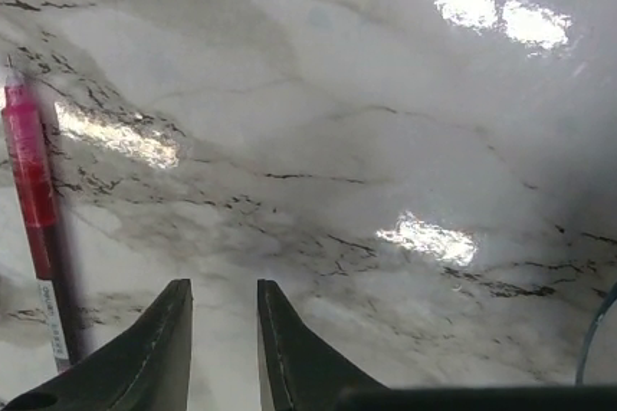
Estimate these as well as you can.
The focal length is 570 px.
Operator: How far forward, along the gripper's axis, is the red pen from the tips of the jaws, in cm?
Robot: 3.8 centimeters
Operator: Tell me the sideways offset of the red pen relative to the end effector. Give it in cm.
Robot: left 5.4 centimeters
